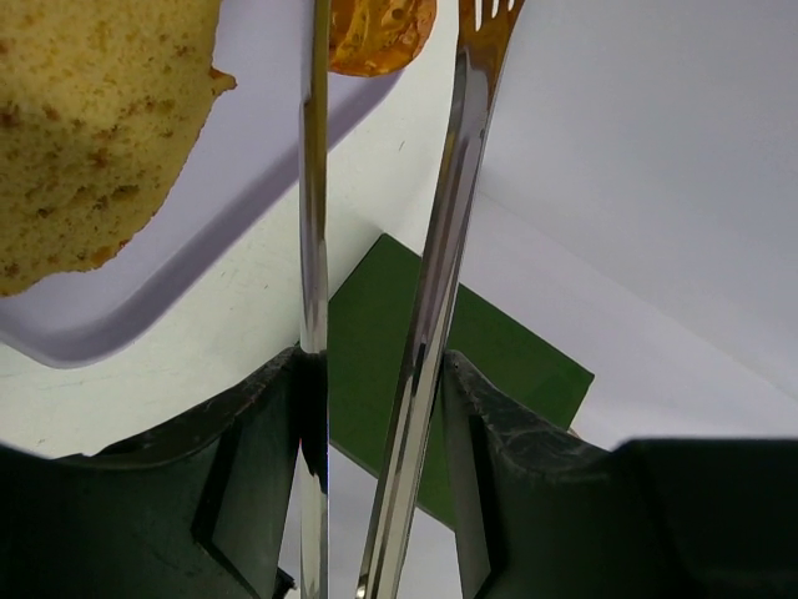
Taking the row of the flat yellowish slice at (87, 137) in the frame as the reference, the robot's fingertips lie below it.
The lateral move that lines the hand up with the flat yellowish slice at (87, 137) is 0.055 metres left.
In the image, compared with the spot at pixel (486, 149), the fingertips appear lower.
